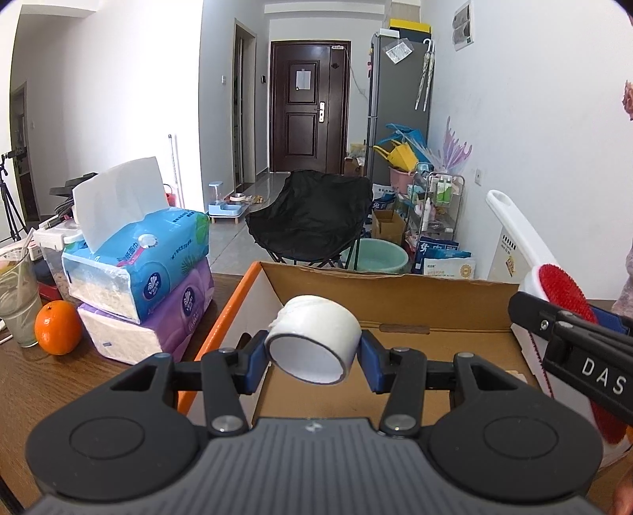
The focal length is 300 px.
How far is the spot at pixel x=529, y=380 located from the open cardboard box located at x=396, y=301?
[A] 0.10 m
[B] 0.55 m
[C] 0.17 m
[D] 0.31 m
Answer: C
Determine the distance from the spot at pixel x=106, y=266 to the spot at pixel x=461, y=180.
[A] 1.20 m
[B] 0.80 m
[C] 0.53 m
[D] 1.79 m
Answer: D
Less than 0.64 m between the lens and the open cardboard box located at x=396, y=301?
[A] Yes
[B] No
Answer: A
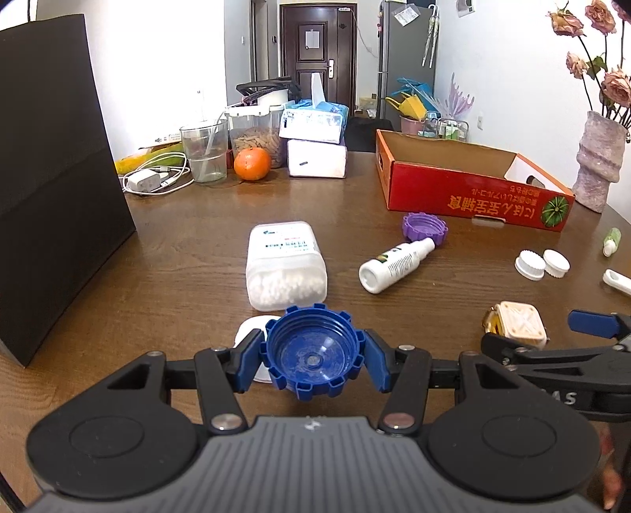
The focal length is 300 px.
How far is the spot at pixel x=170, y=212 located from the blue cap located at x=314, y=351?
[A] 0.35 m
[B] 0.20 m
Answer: A
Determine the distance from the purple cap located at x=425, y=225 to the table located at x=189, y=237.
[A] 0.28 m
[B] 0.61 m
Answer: A
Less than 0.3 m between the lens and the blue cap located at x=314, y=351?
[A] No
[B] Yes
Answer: B
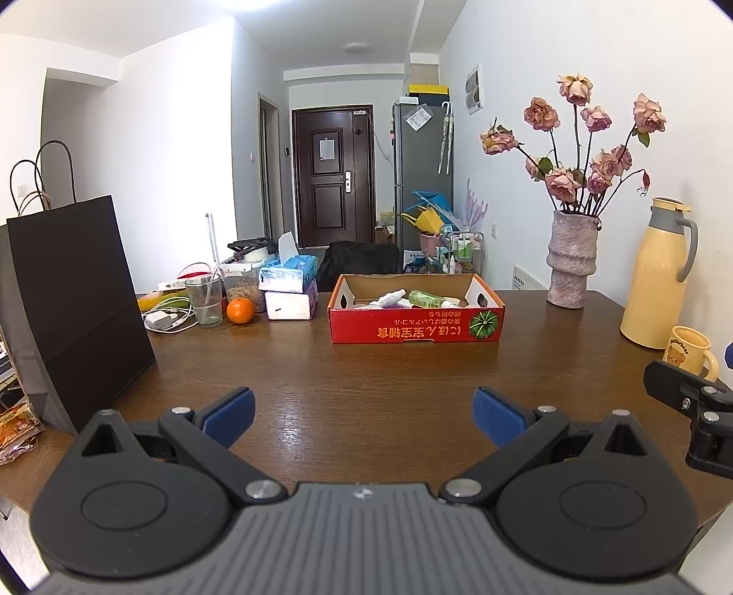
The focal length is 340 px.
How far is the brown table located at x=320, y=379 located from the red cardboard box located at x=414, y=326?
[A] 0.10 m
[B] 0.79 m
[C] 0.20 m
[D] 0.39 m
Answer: C
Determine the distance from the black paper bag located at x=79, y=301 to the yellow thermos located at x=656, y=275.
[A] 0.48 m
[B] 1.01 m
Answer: B
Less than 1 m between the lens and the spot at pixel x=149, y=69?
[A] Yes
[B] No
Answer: B
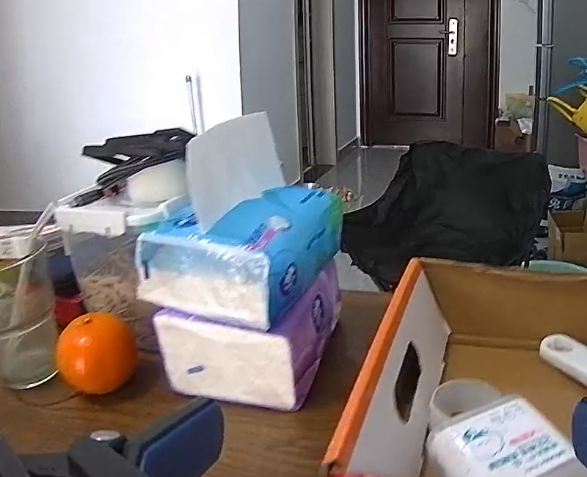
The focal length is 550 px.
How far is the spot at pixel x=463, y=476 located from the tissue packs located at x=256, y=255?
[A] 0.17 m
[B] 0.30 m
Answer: A
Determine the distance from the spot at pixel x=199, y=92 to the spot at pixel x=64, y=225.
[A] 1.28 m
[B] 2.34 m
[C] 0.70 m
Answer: B
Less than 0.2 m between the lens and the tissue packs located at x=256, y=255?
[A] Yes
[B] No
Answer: B
